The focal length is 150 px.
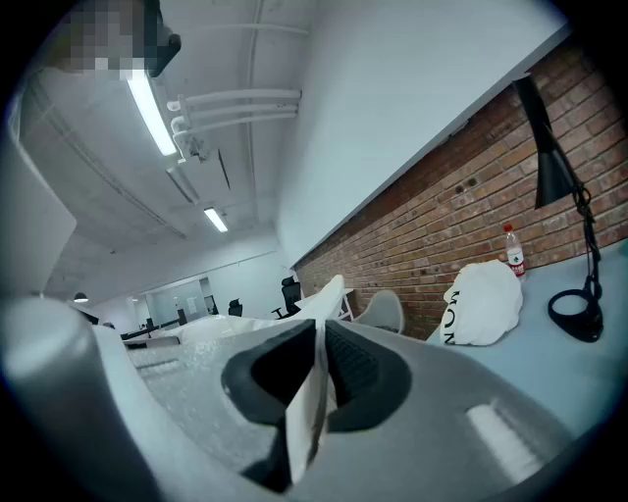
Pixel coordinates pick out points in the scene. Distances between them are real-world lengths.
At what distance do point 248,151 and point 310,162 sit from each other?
1.390 metres

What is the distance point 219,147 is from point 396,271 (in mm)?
2806

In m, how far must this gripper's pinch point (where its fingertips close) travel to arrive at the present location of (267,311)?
4.756

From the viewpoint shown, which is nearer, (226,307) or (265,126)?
(265,126)

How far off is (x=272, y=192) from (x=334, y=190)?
256.0 cm

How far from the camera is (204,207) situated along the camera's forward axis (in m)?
2.977

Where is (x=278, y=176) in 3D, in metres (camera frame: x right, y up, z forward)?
(-0.753, 1.390, 2.740)

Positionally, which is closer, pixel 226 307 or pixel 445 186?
pixel 445 186

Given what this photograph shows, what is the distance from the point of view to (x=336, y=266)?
6.315 ft

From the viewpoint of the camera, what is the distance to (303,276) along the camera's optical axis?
375.5cm

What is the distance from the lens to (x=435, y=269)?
2.410 ft

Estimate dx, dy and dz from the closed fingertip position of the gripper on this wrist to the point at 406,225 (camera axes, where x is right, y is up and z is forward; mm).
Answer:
(581, 190, 741)

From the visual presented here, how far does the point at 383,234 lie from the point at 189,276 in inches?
208.01

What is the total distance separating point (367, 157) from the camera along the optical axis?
797 millimetres

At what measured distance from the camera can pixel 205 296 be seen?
3916 mm

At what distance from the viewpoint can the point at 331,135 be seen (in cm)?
101.7

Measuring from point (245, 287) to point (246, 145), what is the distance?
3.796 meters

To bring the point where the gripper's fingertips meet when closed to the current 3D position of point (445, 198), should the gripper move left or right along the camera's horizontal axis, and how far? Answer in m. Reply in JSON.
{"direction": "right", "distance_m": 0.658}

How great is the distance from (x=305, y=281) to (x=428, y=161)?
352.8 cm

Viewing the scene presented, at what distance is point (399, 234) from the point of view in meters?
0.919

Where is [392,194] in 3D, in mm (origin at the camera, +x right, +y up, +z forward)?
(499, 342, 881)

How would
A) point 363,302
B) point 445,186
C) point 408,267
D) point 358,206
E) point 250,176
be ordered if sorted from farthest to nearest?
point 250,176
point 363,302
point 358,206
point 408,267
point 445,186

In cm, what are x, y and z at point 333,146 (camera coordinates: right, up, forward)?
(13.6, 79.9, 104.5)

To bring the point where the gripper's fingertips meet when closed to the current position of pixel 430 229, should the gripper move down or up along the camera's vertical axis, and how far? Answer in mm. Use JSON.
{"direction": "up", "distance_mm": 148}

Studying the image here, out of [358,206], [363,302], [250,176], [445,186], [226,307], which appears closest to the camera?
[445,186]

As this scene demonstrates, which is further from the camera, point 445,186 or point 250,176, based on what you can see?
point 250,176

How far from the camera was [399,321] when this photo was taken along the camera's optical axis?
77.2 cm
